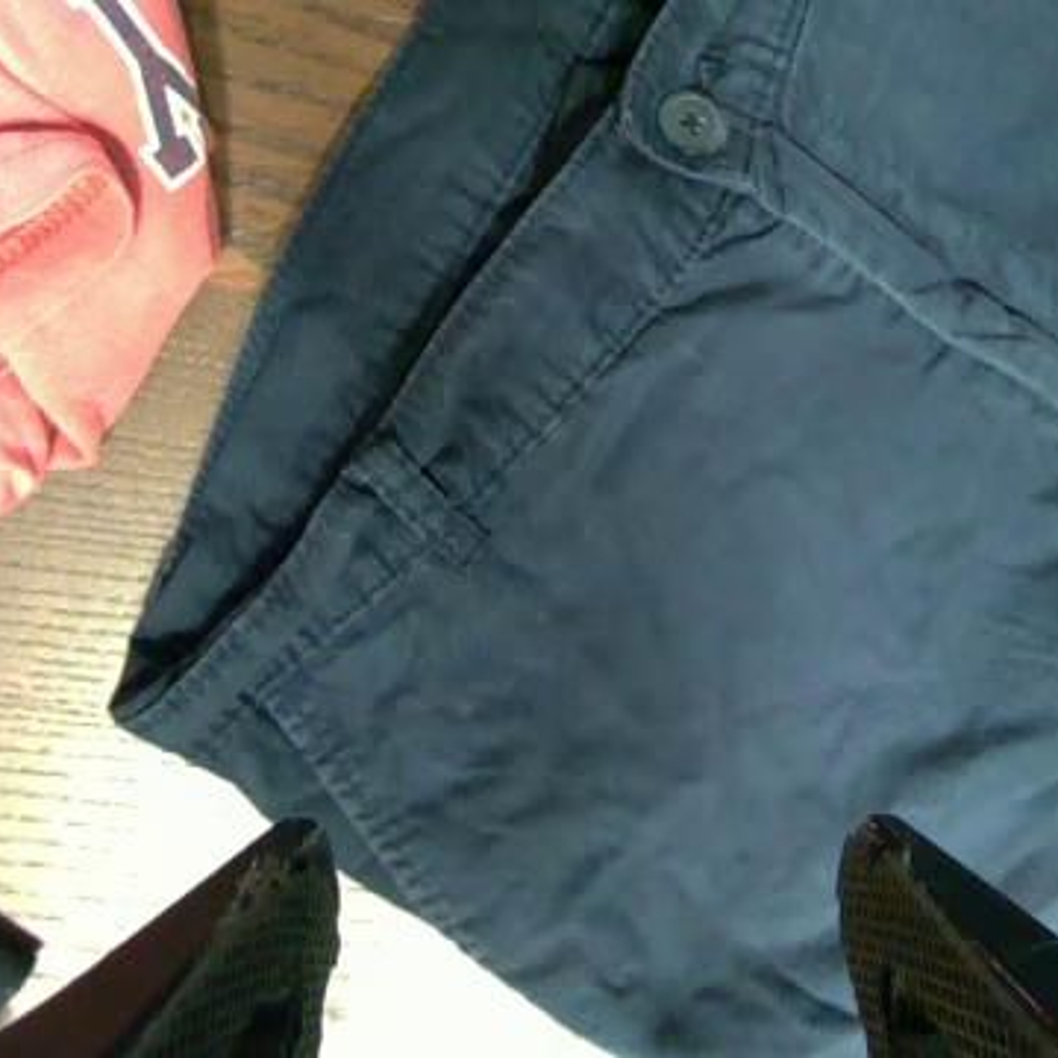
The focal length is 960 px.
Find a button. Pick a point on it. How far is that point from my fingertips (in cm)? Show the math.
Where the fingertips would meet: at (583, 867), depth ≈ 9.5 cm
Button: at (692, 119), depth ≈ 24.6 cm
Forward = object depth − fingertip depth = 24.6 − 9.5 = 15.1 cm
Right of the fingertips ≈ 2.6 cm
Down from the fingertips ≈ -14.0 cm
Total distance = √(forward² + right² + down²) = √(15.1² + 2.6² + (-14.0)²) = 20.8 cm
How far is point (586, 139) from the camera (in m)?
0.240
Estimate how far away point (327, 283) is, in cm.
23.2
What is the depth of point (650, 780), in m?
0.274
